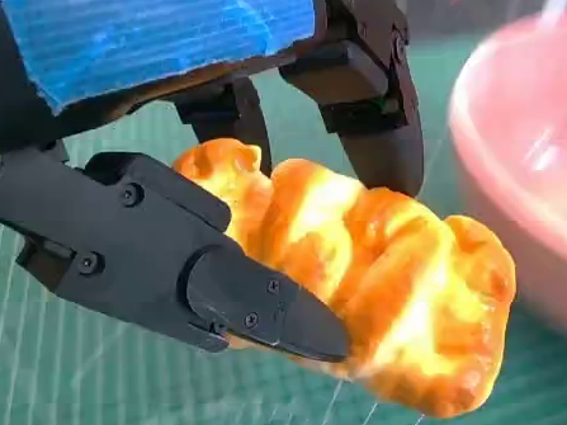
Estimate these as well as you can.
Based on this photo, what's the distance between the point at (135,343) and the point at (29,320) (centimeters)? Straight line: 5.9 centimeters.
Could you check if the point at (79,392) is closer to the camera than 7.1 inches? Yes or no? no
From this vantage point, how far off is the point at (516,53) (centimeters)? It's 25.2 centimeters away.
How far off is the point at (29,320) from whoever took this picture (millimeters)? Looks like 271 millimeters.
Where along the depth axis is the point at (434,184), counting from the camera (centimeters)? 32.4 centimeters, roughly.
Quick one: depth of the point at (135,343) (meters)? Approximately 0.258 meters.
